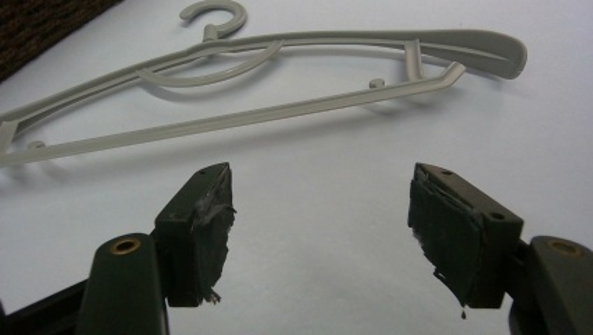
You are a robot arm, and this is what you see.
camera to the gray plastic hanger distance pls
23.2 centimetres
